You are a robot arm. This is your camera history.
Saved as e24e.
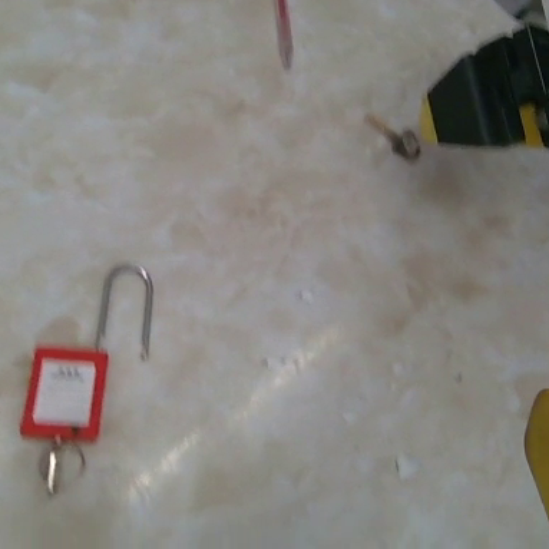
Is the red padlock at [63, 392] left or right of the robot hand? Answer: left
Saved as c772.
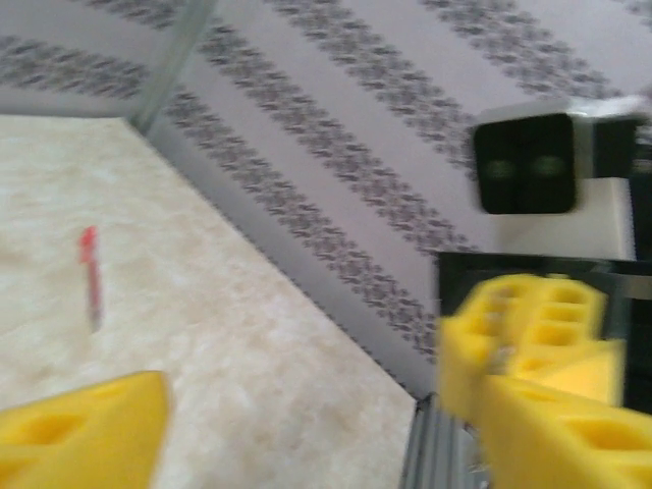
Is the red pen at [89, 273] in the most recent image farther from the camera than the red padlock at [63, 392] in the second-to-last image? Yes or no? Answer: yes
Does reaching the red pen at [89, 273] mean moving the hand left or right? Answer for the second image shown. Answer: left
